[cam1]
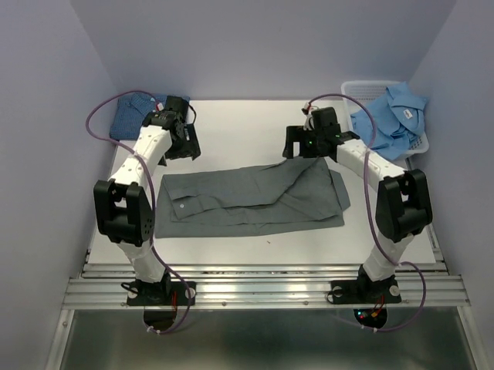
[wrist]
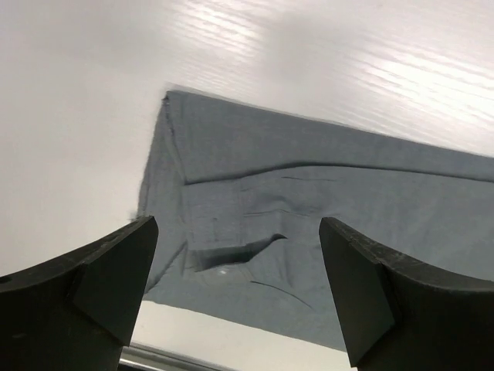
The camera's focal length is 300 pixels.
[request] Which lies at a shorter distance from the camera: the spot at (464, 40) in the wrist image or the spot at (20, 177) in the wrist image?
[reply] Going with the spot at (464, 40) in the wrist image.
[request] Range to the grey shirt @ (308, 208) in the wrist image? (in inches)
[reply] The camera is 10.9 inches from the grey shirt @ (308, 208) in the wrist image.
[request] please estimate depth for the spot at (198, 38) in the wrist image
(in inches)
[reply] Close to 8.9 inches.
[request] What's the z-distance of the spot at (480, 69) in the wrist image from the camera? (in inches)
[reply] It's roughly 8.6 inches from the lens.
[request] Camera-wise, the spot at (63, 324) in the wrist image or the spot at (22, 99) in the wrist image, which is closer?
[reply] Pretty sure it's the spot at (63, 324) in the wrist image.
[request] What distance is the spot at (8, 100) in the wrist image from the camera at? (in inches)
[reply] The depth is 10.3 inches.
